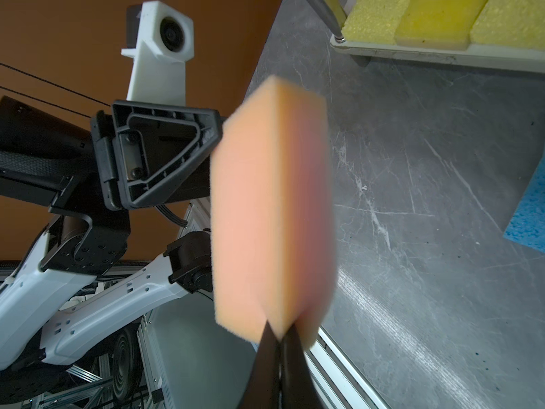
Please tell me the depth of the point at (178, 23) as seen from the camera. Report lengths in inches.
7.1 in
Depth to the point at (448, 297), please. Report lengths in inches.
9.6 in
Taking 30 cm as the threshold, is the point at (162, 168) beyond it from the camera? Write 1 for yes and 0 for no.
0
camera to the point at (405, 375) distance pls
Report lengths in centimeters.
26.3 cm
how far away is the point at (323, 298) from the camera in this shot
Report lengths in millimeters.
96 mm
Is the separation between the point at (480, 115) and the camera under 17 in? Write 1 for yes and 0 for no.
1
